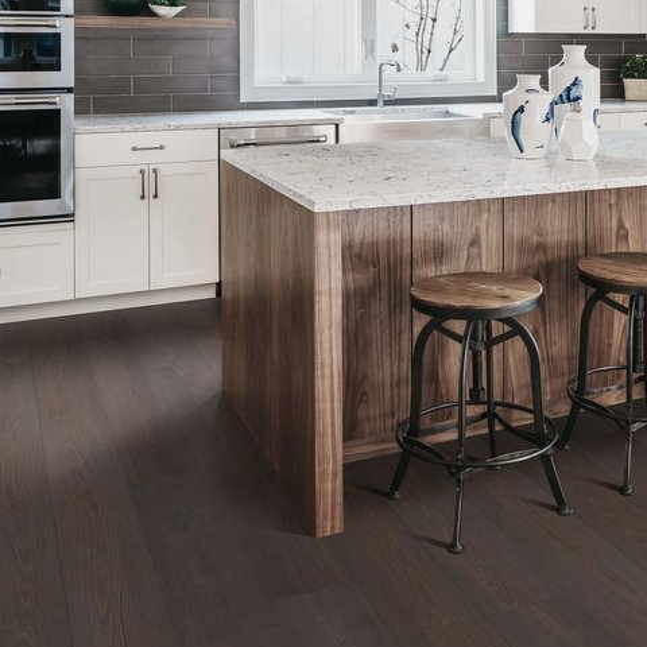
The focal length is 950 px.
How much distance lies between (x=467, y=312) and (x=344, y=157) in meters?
0.93

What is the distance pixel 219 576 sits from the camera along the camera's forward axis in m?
2.25

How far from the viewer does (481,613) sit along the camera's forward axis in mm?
2059

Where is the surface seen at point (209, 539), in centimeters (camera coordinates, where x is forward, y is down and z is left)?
(242, 54, 28)

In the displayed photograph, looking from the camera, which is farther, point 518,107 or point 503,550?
point 518,107

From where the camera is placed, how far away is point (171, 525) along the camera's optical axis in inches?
98.8

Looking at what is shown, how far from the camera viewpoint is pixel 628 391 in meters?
2.68

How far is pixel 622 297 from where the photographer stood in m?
3.21

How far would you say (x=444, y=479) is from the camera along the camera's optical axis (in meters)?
2.75

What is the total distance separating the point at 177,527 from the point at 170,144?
2436 millimetres

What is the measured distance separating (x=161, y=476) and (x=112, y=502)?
20 cm

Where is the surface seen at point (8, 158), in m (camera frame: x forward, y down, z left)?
(4.18, -0.72, 1.37)

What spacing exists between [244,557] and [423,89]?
12.8 ft

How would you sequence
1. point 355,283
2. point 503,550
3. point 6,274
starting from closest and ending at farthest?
point 503,550 → point 355,283 → point 6,274

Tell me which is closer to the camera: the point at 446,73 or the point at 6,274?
the point at 6,274

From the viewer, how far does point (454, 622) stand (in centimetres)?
203

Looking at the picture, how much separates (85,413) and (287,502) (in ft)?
3.34

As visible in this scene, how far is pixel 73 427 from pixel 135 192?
1.60m

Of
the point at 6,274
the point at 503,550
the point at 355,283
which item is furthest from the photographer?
the point at 6,274

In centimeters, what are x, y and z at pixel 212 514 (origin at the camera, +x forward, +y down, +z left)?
(256, 50, 29)

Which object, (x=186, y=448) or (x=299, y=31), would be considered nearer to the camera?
(x=186, y=448)

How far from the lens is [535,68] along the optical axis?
588cm

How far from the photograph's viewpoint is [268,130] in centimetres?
465
